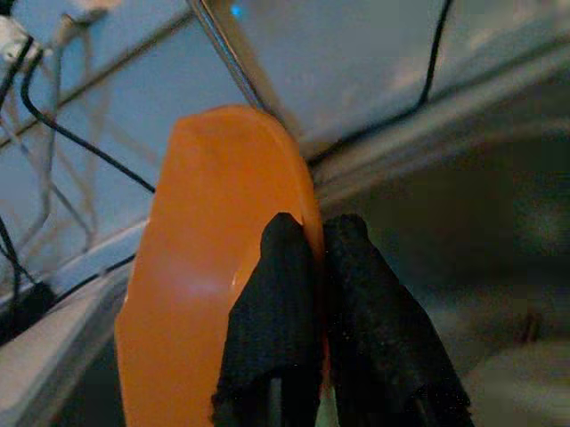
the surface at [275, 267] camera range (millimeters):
69
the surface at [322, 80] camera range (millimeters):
376
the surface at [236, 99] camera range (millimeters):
372
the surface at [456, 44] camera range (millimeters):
352
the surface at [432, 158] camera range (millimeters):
305
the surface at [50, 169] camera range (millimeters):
405
